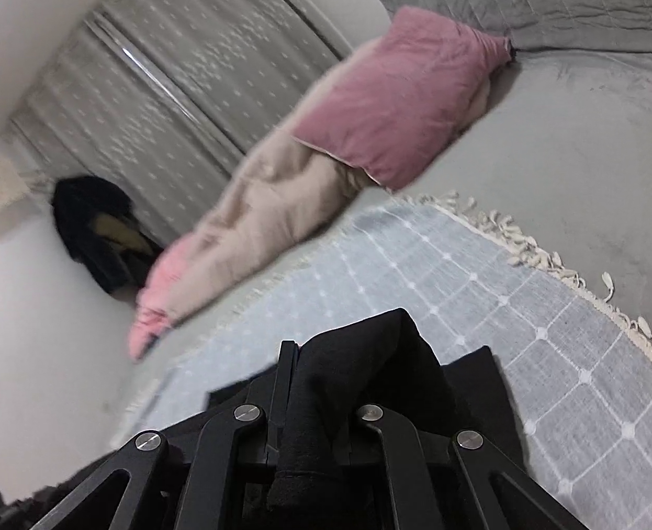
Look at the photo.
For this image, determine the depth of the grey bed at x=570, y=150. A rough figure will do.
Answer: From the viewpoint of this photo, the grey bed at x=570, y=150 is 40 cm away.
For this image, determine the depth of the pink cushion at x=408, y=93. A rough figure will do.
Answer: From the viewpoint of this photo, the pink cushion at x=408, y=93 is 68 cm away.
For this image, determine the depth of the point at x=384, y=157. A rough figure will do.
Answer: From the viewpoint of this photo, the point at x=384, y=157 is 71 cm away.
For this image, determine the depth of the point at x=436, y=118. A rough figure will do.
Answer: From the viewpoint of this photo, the point at x=436, y=118 is 67 cm away.
